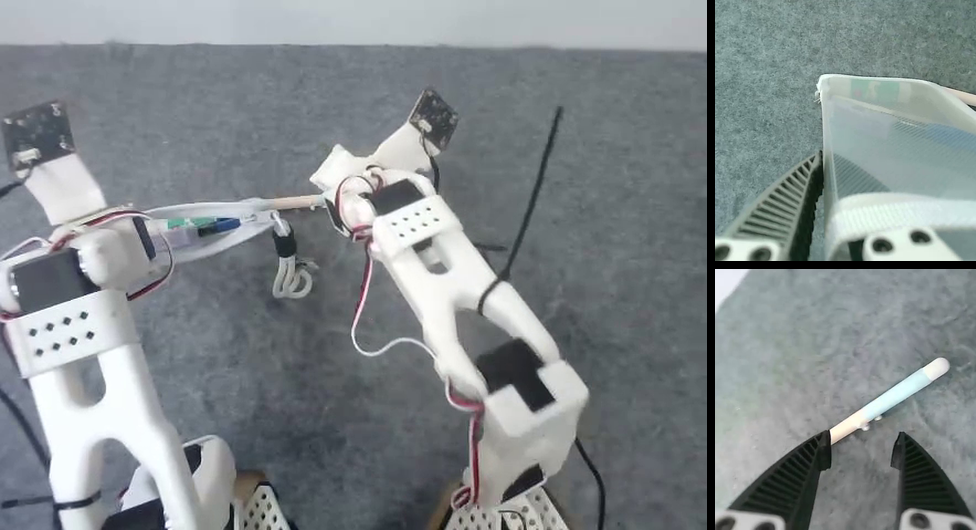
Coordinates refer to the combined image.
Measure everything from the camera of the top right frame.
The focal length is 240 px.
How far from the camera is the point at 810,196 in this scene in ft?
0.344

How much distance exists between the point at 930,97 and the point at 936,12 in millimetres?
110

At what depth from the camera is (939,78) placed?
28.1 centimetres

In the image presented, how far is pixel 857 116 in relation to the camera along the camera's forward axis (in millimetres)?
243

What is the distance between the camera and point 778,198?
9.5 centimetres

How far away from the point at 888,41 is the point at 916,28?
3.8 cm

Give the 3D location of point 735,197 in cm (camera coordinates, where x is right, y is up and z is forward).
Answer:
(-11.3, -6.9, 25.6)

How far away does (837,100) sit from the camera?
26.4 cm

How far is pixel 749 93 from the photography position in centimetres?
27.4

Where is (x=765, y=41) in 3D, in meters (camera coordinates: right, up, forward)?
(-0.092, 0.103, 0.285)

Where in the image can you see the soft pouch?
[905, 158]

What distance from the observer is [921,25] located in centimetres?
29.0

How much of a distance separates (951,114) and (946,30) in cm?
11.3

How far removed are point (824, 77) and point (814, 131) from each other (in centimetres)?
6.3

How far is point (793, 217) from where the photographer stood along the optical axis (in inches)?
3.34
